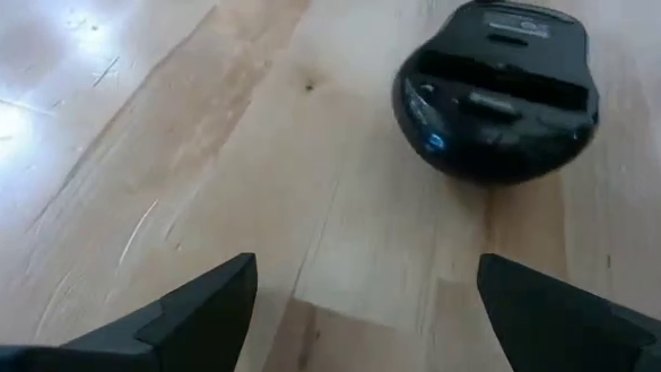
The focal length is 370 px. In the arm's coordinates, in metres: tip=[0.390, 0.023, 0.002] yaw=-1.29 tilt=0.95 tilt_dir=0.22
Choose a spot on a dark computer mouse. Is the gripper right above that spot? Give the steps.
Dark computer mouse: pixel (496, 94)
Going straight down, the gripper lands at: (362, 281)
Offset right in the picture ≈ 0.039 m
Offset up in the picture ≈ 0.047 m
Picture right, in the arm's axes = (cos(yaw), sin(yaw)) = (cos(-1.29), sin(-1.29)) = (0.277, -0.961)
Picture up, in the arm's axes = (-sin(yaw), cos(yaw)) = (0.961, 0.277)
Move = offset right × picture right + offset up × picture up = 0.039 × (0.277, -0.961) + 0.047 × (0.961, 0.277) = (0.056, -0.024) m
Goal = tip + move = (0.390, 0.023) + (0.056, -0.024) = (0.446, -0.001) m
Length of the move = √(0.056² + (-0.024)²) = 0.061 m
Lined up (within 0.02 m)? 0.061 ≥ 0.02, so no
